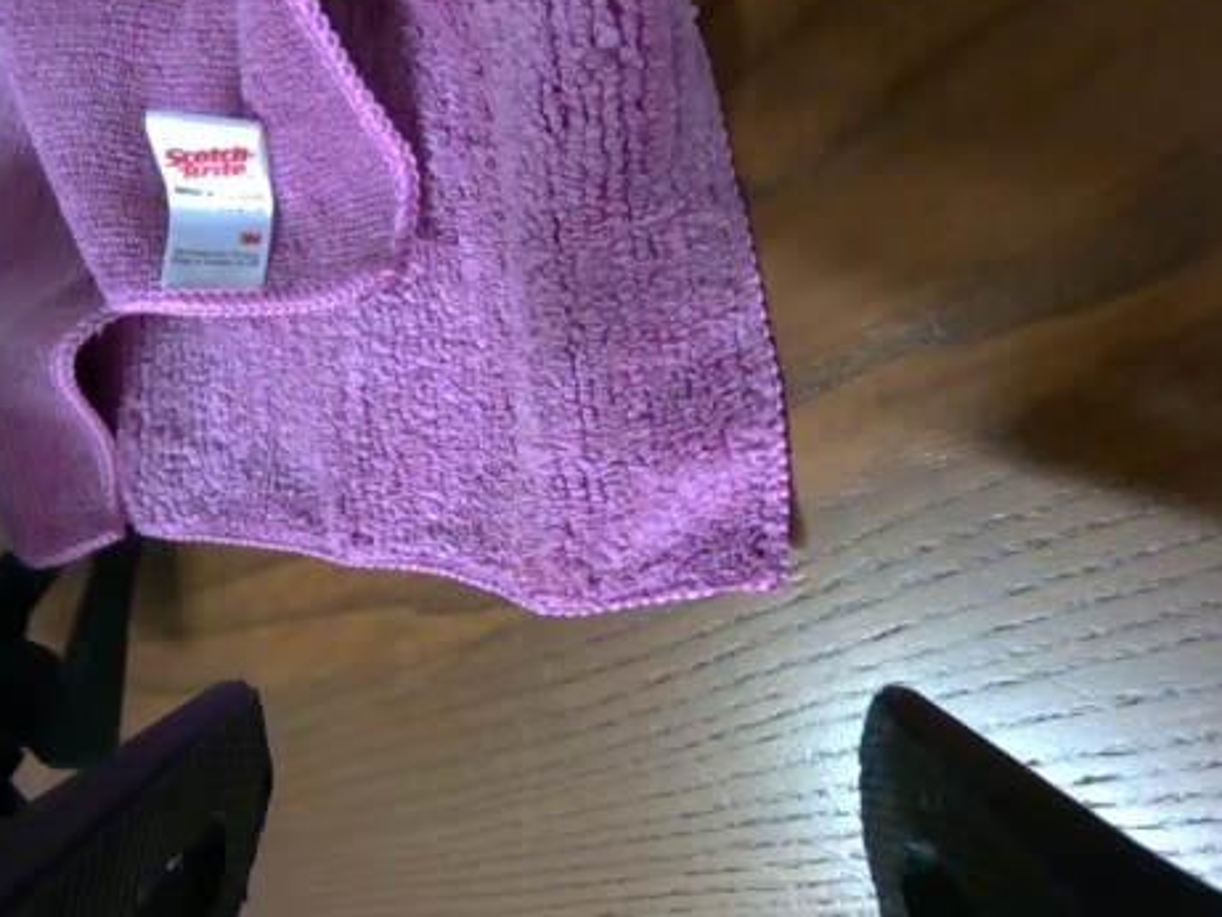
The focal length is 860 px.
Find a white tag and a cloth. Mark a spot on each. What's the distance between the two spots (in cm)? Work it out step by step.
White tag: pixel (208, 149), depth ~ 15.9 cm
Cloth: pixel (478, 404), depth ~ 15.9 cm
Offset in the image plane ~ 6.9 cm
Depth offset = 15.9 - 15.9 = 0.0 cm
Straight-line distance = sqrt(offset in the image plane**2 + depth offset**2) = sqrt(6.9**2 + 0.0**2) = 6.9 cm
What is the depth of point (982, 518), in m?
0.122
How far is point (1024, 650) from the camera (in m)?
0.123
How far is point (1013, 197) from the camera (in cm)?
11.2
